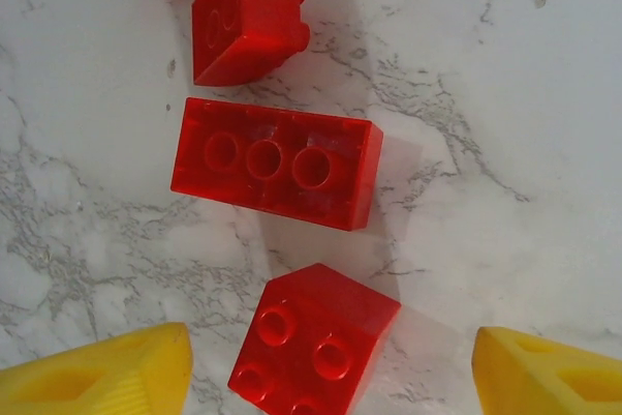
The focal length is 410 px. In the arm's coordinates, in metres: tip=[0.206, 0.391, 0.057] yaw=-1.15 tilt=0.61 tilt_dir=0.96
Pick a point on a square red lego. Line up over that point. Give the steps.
Square red lego: pixel (311, 347)
Where the gripper would land: (337, 343)
Offset right in the picture ≈ -0.006 m
Offset up in the picture ≈ -0.001 m
Picture right, in the arm's axes = (cos(yaw), sin(yaw)) = (cos(-1.15), sin(-1.15)) = (0.408, -0.913)
Picture up, in the arm's axes = (-sin(yaw), cos(yaw)) = (0.913, 0.408)
Move = offset right * picture right + offset up * picture up = -0.006 * (0.408, -0.913) + (-0.001) * (0.913, 0.408) = (-0.003, 0.005) m
Target = tip + move = (0.206, 0.391) + (-0.003, 0.005) = (0.203, 0.396) m
Distance to move = sqrt((-0.003)^2 + 0.005^2) = 0.006 m
Lined up before moving (within 0.02 m)? 0.006 < 0.02, so yes
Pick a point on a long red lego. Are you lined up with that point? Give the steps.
Long red lego: pixel (274, 161)
Where the gripper would land: (337, 343)
Offset right in the picture ≈ -0.027 m
Offset up in the picture ≈ 0.047 m
Picture right, in the arm's axes = (cos(yaw), sin(yaw)) = (cos(-1.15), sin(-1.15)) = (0.408, -0.913)
Picture up, in the arm's axes = (-sin(yaw), cos(yaw)) = (0.913, 0.408)
Move = offset right * picture right + offset up * picture up = -0.027 * (0.408, -0.913) + 0.047 * (0.913, 0.408) = (0.032, 0.044) m
Target = tip + move = (0.206, 0.391) + (0.032, 0.044) = (0.238, 0.435) m
Distance to move = sqrt(0.032^2 + 0.044^2) = 0.054 m
Lined up (within 0.02 m)? 0.054 >= 0.02, so no
